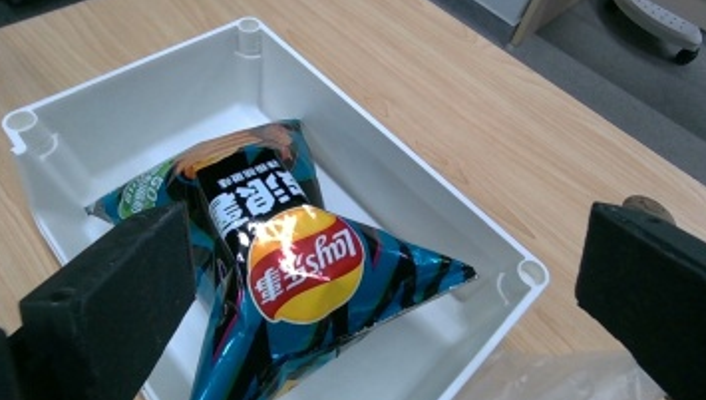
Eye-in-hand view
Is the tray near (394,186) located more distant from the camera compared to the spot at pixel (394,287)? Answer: Yes
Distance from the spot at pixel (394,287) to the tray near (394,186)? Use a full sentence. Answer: Taking depth into account, the tray near (394,186) and the spot at pixel (394,287) are 103 millimetres apart.
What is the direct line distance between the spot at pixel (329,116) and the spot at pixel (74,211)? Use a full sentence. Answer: The distance from the spot at pixel (329,116) to the spot at pixel (74,211) is 195 millimetres.
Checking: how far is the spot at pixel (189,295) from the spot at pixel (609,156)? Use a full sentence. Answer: Going straight from the spot at pixel (189,295) to the spot at pixel (609,156) covers 446 millimetres.
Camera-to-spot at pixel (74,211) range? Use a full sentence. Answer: The camera is separated from the spot at pixel (74,211) by 302 millimetres.
